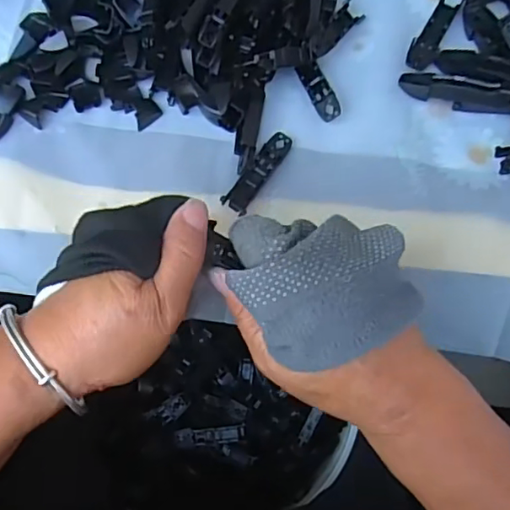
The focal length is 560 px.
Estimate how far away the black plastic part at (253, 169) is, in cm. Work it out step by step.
Edges: (285, 134), (230, 209)
True size ≈ 6.0 cm
Apparent size = √((285 - 230)² + (209 - 134)²) = 93 px
Depth = focal length · true size / apparent size = 560 · 6.0 / 93 = 36.1 cm
